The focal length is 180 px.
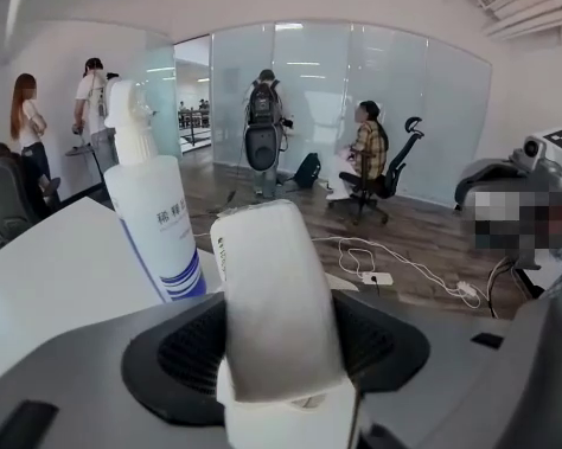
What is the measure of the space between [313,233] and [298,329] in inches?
63.12

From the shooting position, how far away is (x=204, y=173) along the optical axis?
276.9 cm

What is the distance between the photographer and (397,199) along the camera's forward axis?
2292mm

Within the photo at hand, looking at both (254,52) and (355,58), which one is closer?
(355,58)

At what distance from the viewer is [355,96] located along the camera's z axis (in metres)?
2.014

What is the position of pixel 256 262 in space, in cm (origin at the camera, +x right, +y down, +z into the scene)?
(-1.2, 2.0, 9.1)

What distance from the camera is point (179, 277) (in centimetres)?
16.4

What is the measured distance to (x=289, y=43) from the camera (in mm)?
1833

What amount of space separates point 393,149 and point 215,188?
261.3 centimetres

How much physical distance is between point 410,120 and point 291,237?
190.2 centimetres

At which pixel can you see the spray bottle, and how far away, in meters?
(146, 204), 0.113 meters

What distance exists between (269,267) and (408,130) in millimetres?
1902

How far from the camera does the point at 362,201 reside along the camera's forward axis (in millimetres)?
1885

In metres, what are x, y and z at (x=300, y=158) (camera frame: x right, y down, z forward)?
(0.320, -1.079, 2.755)

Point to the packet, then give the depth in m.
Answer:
(273, 299), 0.082 m

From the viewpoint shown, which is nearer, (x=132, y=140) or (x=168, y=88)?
(x=132, y=140)

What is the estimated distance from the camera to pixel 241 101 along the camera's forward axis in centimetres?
253.3

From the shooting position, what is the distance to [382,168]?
1.597 m

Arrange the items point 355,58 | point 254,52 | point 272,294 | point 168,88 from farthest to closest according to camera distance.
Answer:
point 168,88, point 254,52, point 355,58, point 272,294
